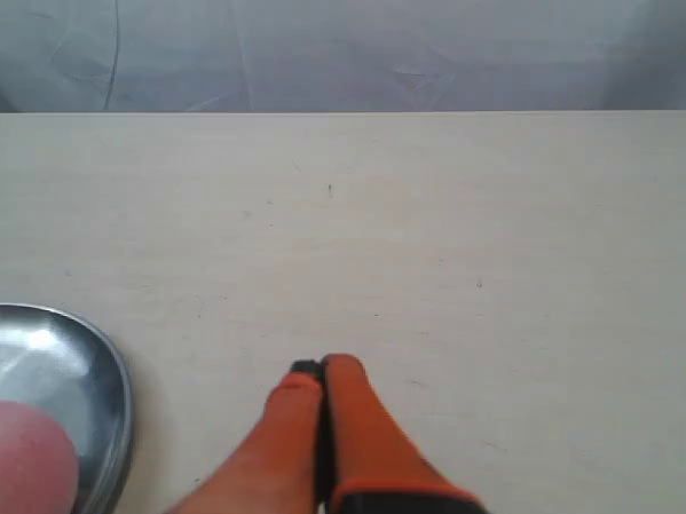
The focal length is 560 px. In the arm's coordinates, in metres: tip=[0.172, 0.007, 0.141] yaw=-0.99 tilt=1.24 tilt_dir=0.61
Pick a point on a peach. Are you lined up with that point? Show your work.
Peach: pixel (14, 469)
Where the gripper would land, going straight down: below the image
Gap right in the image ≈ -0.143 m
Gap up in the image ≈ 0.059 m
Image right, in the arm's axes = (cos(yaw), sin(yaw)) = (cos(-0.99), sin(-0.99)) = (0.549, -0.836)
Image up, in the arm's axes = (-sin(yaw), cos(yaw)) = (0.836, 0.549)
Move = gap right · image right + gap up · image up = -0.143 · (0.549, -0.836) + 0.059 · (0.836, 0.549) = (-0.029, 0.152) m
Goal = tip + move = (0.172, 0.007) + (-0.029, 0.152) = (0.143, 0.159) m
Length of the move = √((-0.029)² + 0.152²) = 0.155 m
Lined up (within 0.02 m)? 0.155 ≥ 0.02, so no
